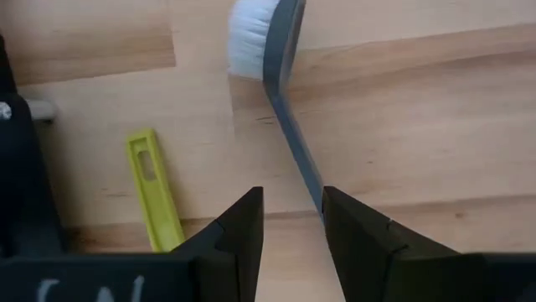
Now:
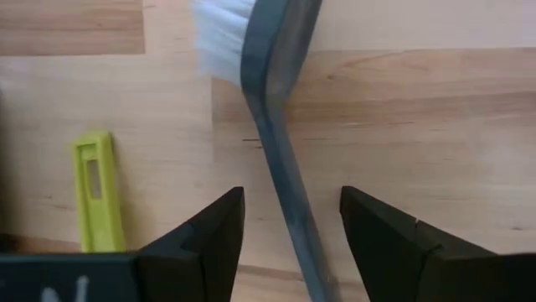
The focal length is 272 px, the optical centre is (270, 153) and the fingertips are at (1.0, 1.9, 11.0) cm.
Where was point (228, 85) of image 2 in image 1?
[245, 82]
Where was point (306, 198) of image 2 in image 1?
[311, 158]
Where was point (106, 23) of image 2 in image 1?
[143, 46]
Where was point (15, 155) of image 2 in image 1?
[74, 158]
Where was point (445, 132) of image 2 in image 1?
[393, 95]
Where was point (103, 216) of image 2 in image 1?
[159, 193]
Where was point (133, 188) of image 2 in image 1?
[176, 169]
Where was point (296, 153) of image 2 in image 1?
[299, 123]
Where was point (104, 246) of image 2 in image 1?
[162, 221]
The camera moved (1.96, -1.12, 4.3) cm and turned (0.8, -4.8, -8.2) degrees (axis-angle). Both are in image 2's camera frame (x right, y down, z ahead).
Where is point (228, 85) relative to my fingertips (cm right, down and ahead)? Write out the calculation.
In image 1: (245, 82)
Lens distortion: small
Without the rotation = (245, 82) rotated by (-0.8, 4.8, 8.2) degrees = (278, 85)
Parallax in x = 278 − 228 = 50 px
Pixels from centre = 278 − 270 = 8 px
Depth = (focal length × move right − pixels from centre × move ahead) ÷ parallax = (272 × 1.96 − 8 × 4.3) ÷ 50 = (533.12 − 34.4) ÷ 50 = 498.72 ÷ 50 = 10.0 cm
Right of the camera = (x − centre x) × depth ÷ focal length = (228 − 270) × 10.0 ÷ 272 = -1.5 cm
Down from the camera = (y − centre y) × depth ÷ focal length = (85 − 153) × 10.0 ÷ 272 = -2.5 cm
Offset = (right, down, depth) − fingertips = (-1.5, -2.5, 10.0) − (1.0, 1.9, 11.0) = (-2.5, -4.4, -1.0) cm
Would closing now pinch that exact spot? no
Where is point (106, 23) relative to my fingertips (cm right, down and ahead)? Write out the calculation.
In image 1: (143, 46)
Lens distortion: small
Without the rotation = (143, 46) rotated by (-0.8, 4.8, 8.2) degrees = (186, 39)
Parallax in x = 186 − 106 = 80 px
Pixels from centre = 186 − 270 = -84 px
Depth = (focal length × move right − pixels from centre × move ahead) ÷ parallax = (272 × 1.96 − (-84) × 4.3) ÷ 80 = (533.12 − (-361.2)) ÷ 80 = 894.32 ÷ 80 = 11.2 cm
Right of the camera = (x − centre x) × depth ÷ focal length = (106 − 270) × 11.2 ÷ 272 = -6.8 cm
Down from the camera = (y − centre y) × depth ÷ focal length = (23 − 153) × 11.2 ÷ 272 = -5.4 cm
Offset = (right, down, depth) − fingertips = (-6.8, -5.4, 11.2) − (1.0, 1.9, 11.0) = (-7.8, -7.3, 0.2) cm
Would closing now pinch that exact spot? no
